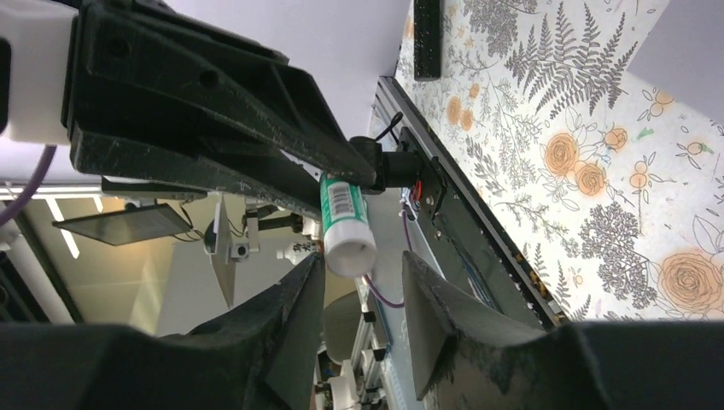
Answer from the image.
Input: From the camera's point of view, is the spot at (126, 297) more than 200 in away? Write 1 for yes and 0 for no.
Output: 0
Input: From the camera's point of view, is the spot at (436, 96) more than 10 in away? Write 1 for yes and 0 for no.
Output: 1
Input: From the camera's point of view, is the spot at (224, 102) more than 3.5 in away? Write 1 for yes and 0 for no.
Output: 1
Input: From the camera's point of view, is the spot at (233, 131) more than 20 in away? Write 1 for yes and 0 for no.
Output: 0
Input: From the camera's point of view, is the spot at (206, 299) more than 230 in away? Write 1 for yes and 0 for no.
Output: 0
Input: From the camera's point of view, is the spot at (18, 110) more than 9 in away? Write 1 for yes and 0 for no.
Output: 0
